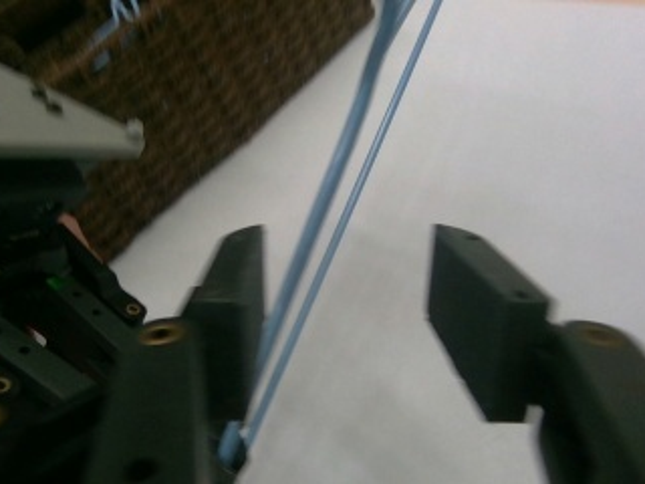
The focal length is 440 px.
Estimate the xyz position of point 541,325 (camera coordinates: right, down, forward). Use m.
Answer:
(0.037, 0.014, 0.075)

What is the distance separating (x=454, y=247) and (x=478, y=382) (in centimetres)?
2.7

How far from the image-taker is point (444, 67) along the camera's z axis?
342mm

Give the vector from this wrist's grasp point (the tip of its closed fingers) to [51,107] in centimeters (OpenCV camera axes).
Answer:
(-8.4, -4.5, 1.1)

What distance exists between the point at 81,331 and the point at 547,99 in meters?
0.30

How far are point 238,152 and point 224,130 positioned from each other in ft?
0.07

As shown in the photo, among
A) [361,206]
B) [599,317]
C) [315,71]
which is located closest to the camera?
[599,317]

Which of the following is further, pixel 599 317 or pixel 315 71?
pixel 315 71

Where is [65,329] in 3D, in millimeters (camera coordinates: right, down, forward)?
(-88, 30, 146)

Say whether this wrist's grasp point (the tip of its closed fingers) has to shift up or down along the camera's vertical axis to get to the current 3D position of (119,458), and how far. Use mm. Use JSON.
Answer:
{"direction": "down", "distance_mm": 18}

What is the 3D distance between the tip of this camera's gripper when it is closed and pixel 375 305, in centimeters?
13.0

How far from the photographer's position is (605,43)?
31.3cm

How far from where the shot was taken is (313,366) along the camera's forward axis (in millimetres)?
226

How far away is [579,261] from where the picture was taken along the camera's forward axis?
0.731ft

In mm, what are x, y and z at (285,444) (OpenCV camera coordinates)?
(-18, 96, 206)

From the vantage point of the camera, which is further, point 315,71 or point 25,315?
point 315,71

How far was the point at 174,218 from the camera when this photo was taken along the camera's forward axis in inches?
12.54

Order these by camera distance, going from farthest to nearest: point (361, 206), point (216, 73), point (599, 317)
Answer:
1. point (216, 73)
2. point (361, 206)
3. point (599, 317)

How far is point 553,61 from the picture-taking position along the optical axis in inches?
12.41

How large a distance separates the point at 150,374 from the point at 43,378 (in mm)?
76

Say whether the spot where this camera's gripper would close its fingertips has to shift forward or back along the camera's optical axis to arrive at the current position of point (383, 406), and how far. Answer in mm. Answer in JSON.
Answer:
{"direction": "forward", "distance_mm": 93}

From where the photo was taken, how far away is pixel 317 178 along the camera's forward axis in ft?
1.00

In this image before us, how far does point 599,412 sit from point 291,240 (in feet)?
0.76

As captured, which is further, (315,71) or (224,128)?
(315,71)

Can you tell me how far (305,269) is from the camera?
0.862 ft

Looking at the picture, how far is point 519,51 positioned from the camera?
33.1 cm

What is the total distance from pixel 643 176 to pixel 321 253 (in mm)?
182
